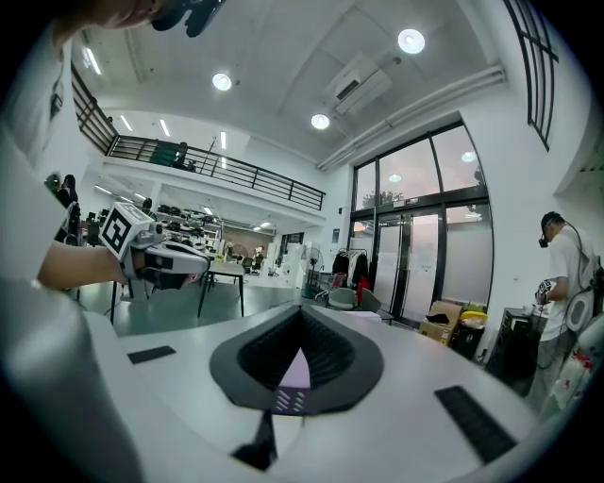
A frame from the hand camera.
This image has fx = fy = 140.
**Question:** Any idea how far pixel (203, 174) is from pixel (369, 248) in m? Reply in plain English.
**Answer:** In the real scene, pixel (203, 174) and pixel (369, 248) are separated by 5.3 m, point to point.

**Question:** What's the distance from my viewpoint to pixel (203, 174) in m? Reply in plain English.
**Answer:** Pixel (203, 174) has a depth from the camera of 3.6 m.

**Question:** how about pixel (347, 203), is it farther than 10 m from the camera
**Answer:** No

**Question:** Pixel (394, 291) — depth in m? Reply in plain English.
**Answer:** The distance between the lens and pixel (394, 291) is 2.7 m.

